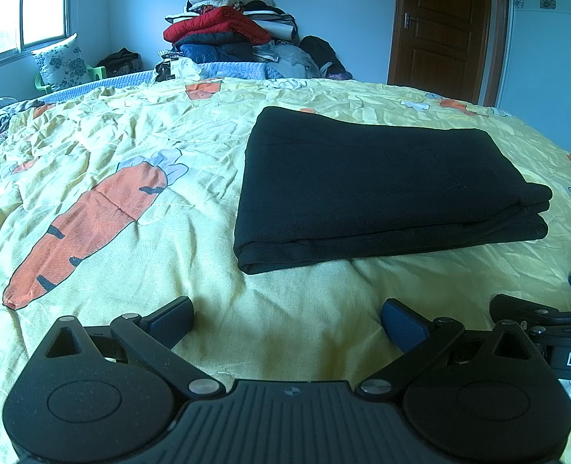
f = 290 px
1. Tell me the depth offset from the black pants at x=373, y=189 to the yellow bedsheet at x=168, y=134. [mm] Digits only.
153
2. Is the camera closer to pixel x=306, y=131 than to pixel x=274, y=284?
No.
3. Estimate how far from the lens pixel x=89, y=237 is. [mm] Digits only.
188
4. Quick sanity check: pixel x=369, y=63 more than 5200 millimetres out from the camera?
No.
5. How far is pixel x=292, y=73 from where the picture was taken (mm)? Digits only.
1719
6. Order pixel x=385, y=178 and pixel x=461, y=138 by distance to the camera: which is closest?
pixel x=385, y=178
